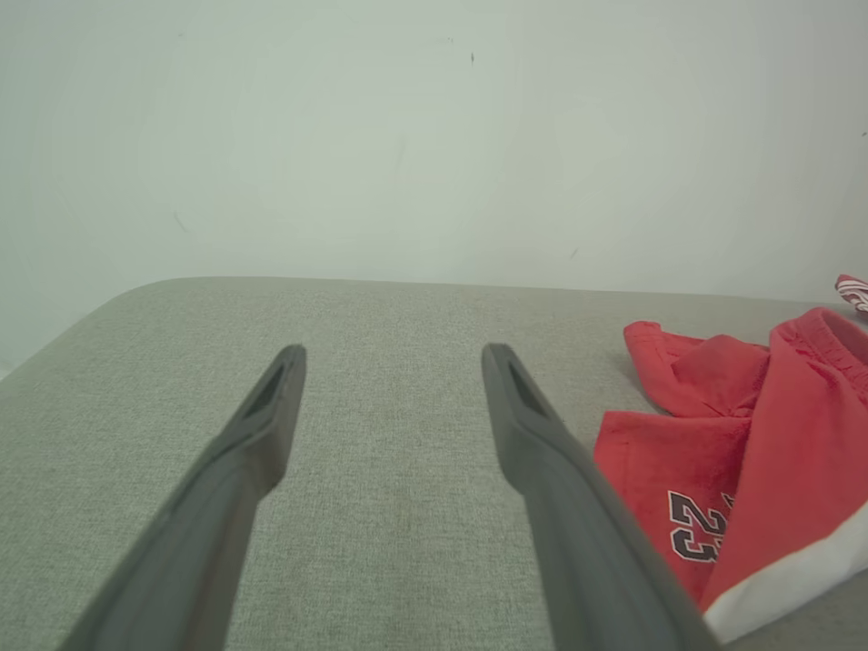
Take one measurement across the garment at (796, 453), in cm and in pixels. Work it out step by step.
Real size ~ 14.7 cm
Opposite edges: (736, 339), (858, 571)
Apparent size = sqrt((858 - 736)**2 + (571 - 339)**2) = 262 px
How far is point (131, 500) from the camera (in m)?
0.234
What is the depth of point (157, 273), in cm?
67.0
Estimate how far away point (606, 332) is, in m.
0.396
